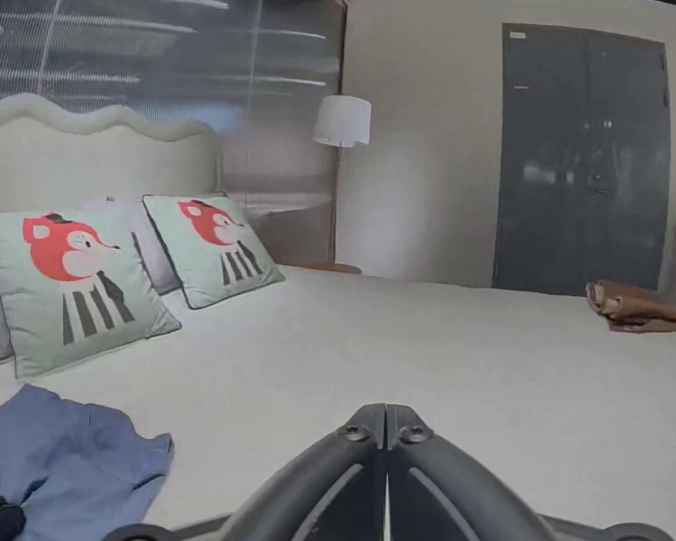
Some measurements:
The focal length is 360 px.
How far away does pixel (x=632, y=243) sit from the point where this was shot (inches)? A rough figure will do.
Roughly 84 inches from the viewpoint.
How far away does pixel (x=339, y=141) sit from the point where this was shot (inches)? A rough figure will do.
Roughly 88 inches from the viewpoint.
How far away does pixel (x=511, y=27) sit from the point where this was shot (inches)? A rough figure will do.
Roughly 86 inches from the viewpoint.
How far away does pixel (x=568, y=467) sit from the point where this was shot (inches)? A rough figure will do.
Roughly 14 inches from the viewpoint.
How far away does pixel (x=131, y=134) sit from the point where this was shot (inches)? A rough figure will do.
Roughly 47 inches from the viewpoint.
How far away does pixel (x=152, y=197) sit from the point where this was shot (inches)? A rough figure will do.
Roughly 42 inches from the viewpoint.
